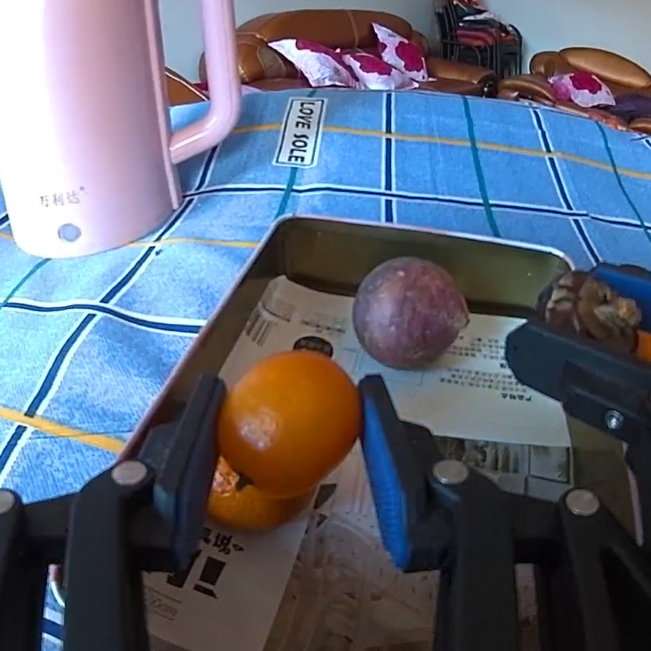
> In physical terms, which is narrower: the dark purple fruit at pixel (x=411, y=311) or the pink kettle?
dark purple fruit
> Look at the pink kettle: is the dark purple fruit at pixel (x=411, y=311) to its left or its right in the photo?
right
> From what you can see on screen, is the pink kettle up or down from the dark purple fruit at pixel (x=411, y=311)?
up
